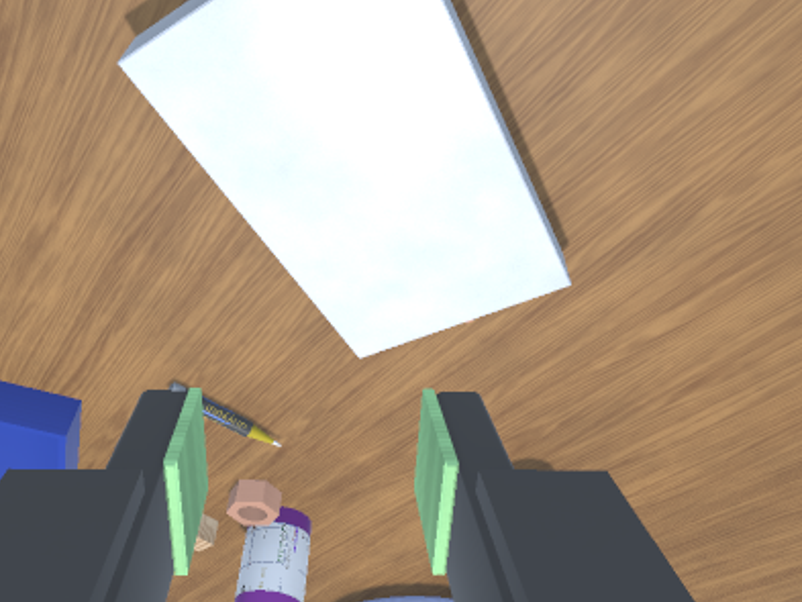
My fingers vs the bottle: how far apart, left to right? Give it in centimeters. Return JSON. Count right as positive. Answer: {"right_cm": -3.7}
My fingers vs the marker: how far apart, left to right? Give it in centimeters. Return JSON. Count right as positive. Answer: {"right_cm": -6.2}
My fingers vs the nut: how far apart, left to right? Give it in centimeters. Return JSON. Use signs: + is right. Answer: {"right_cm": -4.9}
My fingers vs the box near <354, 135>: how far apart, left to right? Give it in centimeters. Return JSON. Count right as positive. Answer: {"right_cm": 1.7}
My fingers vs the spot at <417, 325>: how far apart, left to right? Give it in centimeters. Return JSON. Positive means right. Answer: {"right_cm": 5.5}
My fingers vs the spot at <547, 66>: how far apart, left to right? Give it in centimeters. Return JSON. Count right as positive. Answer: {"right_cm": 10.1}
